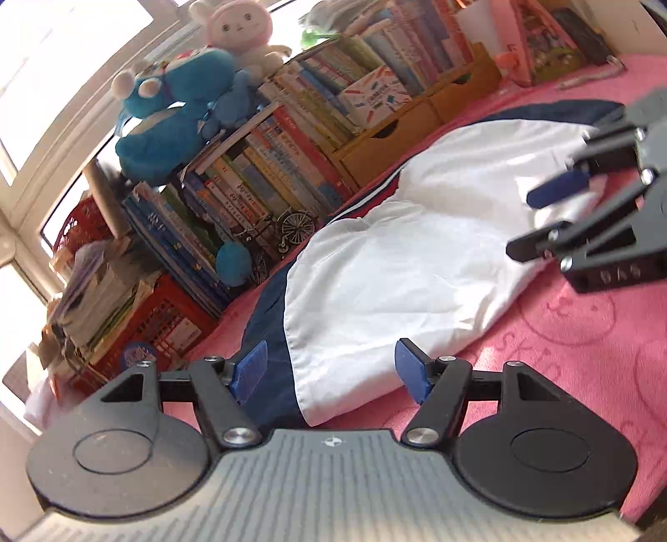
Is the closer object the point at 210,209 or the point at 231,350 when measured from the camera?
the point at 231,350

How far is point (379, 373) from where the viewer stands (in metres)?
0.199

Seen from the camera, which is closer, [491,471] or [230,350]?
[491,471]

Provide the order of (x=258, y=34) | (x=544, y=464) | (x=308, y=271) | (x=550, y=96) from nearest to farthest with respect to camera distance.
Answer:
(x=544, y=464) → (x=308, y=271) → (x=550, y=96) → (x=258, y=34)

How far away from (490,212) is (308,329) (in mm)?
202

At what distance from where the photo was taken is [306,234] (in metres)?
0.577

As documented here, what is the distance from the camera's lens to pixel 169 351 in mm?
534

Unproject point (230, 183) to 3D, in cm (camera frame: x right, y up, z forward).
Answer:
(-19.0, 16.2, 54.6)

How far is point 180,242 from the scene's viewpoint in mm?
510

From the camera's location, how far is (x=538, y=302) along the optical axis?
0.600ft

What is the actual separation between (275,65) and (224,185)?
0.281 m

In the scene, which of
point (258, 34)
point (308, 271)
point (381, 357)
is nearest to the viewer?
point (381, 357)

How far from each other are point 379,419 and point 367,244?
207 mm

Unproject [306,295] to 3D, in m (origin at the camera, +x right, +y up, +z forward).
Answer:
(-0.025, -0.024, 0.298)

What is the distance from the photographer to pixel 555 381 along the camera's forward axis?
0.453 ft

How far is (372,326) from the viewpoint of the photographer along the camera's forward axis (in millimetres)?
249

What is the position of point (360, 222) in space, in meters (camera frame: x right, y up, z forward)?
(0.036, 0.062, 0.401)

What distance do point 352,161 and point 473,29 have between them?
485mm

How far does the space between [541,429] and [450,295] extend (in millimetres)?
179

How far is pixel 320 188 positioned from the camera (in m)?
0.602

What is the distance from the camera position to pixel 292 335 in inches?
10.37

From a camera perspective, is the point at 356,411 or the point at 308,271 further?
the point at 308,271

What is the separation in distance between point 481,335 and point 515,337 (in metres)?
0.024
